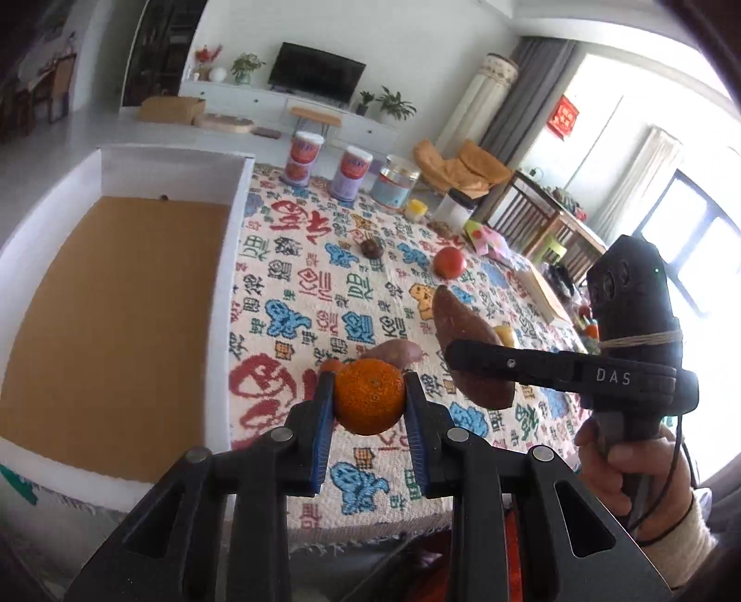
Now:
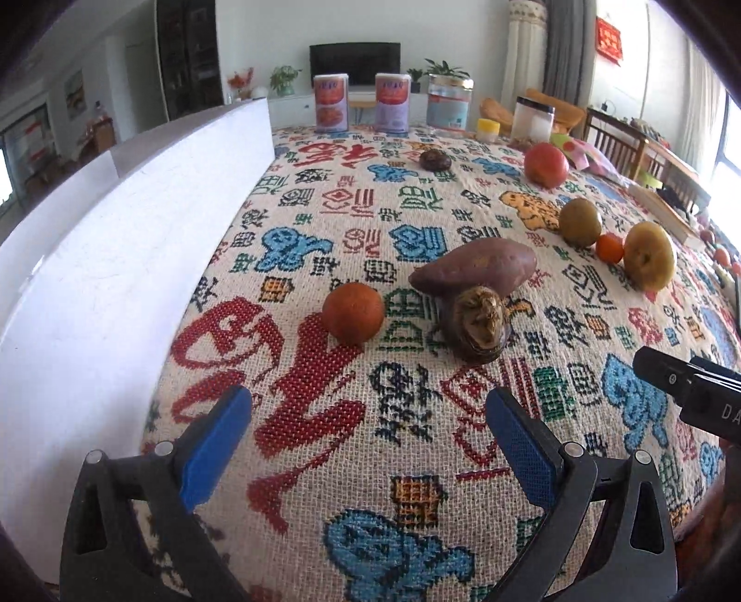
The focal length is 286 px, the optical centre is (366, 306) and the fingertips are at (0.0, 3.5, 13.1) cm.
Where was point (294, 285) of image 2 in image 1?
[294, 349]
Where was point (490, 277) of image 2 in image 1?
[396, 363]
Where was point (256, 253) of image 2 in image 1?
[264, 320]
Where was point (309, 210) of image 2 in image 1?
[291, 287]
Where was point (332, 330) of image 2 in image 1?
[325, 383]
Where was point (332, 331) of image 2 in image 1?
[321, 381]
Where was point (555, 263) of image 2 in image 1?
[433, 346]
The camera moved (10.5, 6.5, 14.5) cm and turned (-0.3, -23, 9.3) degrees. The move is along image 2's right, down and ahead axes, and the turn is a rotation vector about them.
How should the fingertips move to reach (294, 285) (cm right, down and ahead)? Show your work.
Same point in image 1: (294, 349)
Lens distortion: small
Corrected for the turn = (294, 349) rotated by (0.3, 23, -9.3) degrees = (418, 348)
Parallax in x = 418 - 294 = 124 px
Pixels from centre = 418 - 366 = 52 px
Depth = (focal length × move right - pixels from centre × move ahead) / parallax = (286 × 10.5 - 52 × 14.5) / 124 = (3003 - 754) / 124 = 2249 / 124 = 18.1 cm
Right of the camera ≈ -4.7 cm
Down from the camera ≈ -1.4 cm
Offset = (right, down, depth) - fingertips = (-4.7, -1.4, 18.1) - (0.0, 3.5, 13.1) = (-4.7, -4.9, 5.0) cm
Between the fingers? no
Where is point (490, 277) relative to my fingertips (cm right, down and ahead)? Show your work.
Same point in image 1: (396, 363)
Lens distortion: small
Corrected for the turn = (396, 363) rotated by (0.3, 23, -9.3) degrees = (535, 353)
Parallax in y = 353 - 277 = 76 px
Pixels from centre = 353 - 306 = 47 px
Depth = (focal length × move down - pixels from centre × move ahead) / parallax = (286 × 6.5 - 47 × 14.5) / 76 = (1859 - 681.5) / 76 = 1177.5 / 76 = 15.5 cm
Right of the camera ≈ 7.2 cm
Down from the camera ≈ -1.7 cm
Offset = (right, down, depth) - fingertips = (7.2, -1.7, 15.5) - (0.0, 3.5, 13.1) = (7.2, -5.2, 2.4) cm
Between the fingers? no
